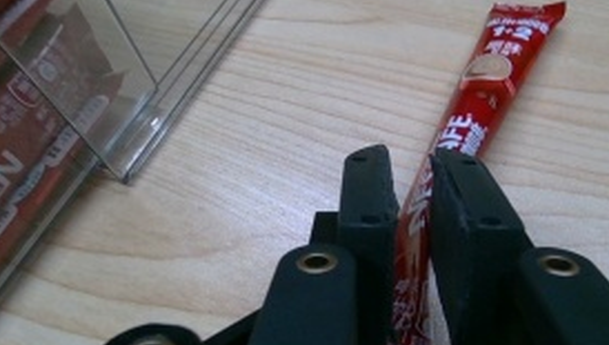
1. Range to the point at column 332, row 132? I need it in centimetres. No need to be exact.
16 cm
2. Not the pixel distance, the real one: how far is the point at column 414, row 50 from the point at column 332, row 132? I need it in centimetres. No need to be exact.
5 cm
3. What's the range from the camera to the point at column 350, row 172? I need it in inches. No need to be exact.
4 in
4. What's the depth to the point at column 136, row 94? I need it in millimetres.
156 mm
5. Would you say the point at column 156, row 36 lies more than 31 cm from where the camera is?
No
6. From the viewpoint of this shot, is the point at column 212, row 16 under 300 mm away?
Yes
